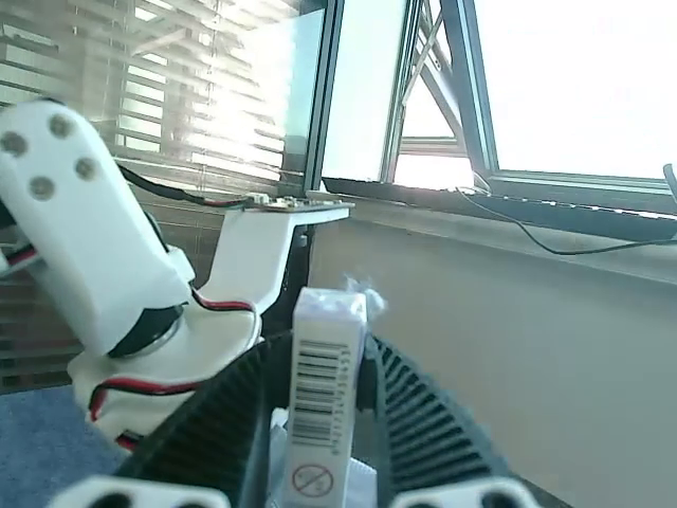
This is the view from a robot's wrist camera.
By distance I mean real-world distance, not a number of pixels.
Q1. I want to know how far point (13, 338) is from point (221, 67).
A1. approximately 47.6 cm

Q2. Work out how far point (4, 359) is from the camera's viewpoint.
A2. approximately 60.5 cm

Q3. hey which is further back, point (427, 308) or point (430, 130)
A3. point (430, 130)

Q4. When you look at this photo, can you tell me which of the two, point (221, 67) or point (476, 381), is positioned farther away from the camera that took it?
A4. point (221, 67)

